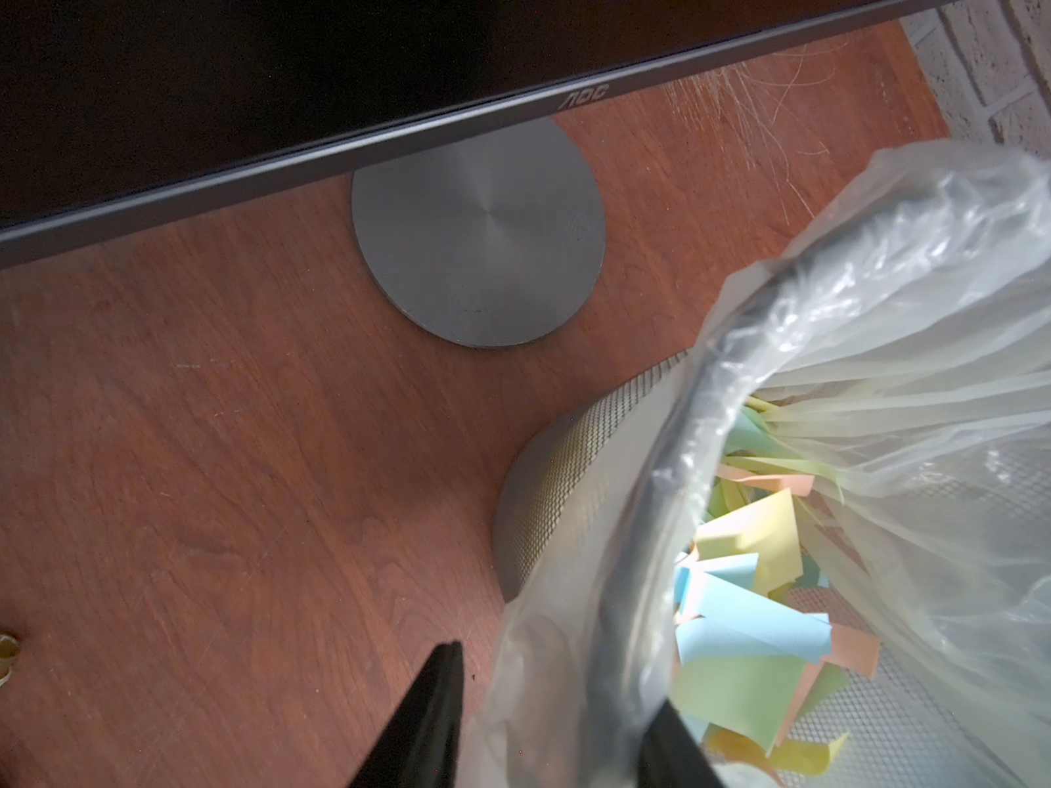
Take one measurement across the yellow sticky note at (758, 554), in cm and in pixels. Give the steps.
Actual span ≈ 4.2 cm
Endpoints: (738, 509), (773, 589)
Span in pixels = √((773 − 738)² + (589 − 509)²) = 87 px
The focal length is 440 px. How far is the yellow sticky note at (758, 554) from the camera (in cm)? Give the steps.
Distance = focal length × actual span ÷ span in pixels = 440 × 4.2 ÷ 87 = 21.2 cm
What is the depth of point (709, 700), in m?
0.20
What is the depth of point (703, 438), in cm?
8.1
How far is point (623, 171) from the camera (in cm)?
37.8
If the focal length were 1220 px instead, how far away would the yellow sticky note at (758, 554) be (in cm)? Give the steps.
Distance = focal length × actual span ÷ span in pixels = 1220 × 4.2 ÷ 87 = 58.9 cm
